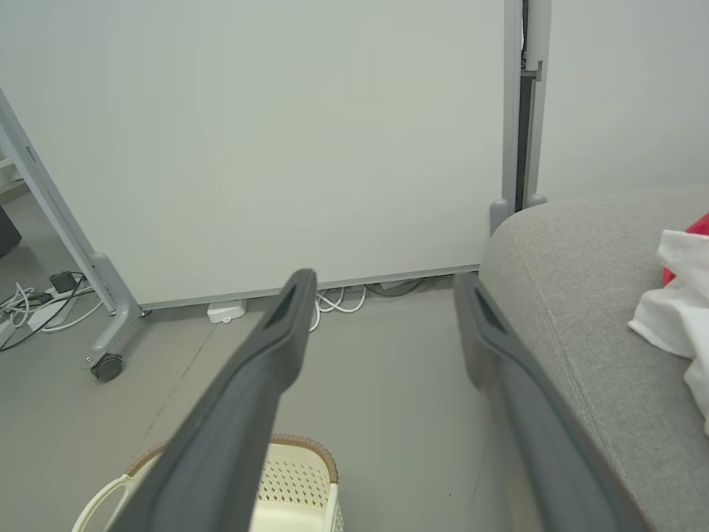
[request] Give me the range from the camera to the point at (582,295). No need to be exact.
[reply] 310 millimeters.
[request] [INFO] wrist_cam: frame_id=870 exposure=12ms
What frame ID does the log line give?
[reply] The log line gives a frame ID of 870.
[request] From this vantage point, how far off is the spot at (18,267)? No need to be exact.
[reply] 1673 millimeters.
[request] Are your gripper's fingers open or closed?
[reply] Your gripper's fingers are open, with a gap between them.
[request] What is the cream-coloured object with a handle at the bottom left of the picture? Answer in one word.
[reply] Basket
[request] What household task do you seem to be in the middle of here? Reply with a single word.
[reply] Tidying
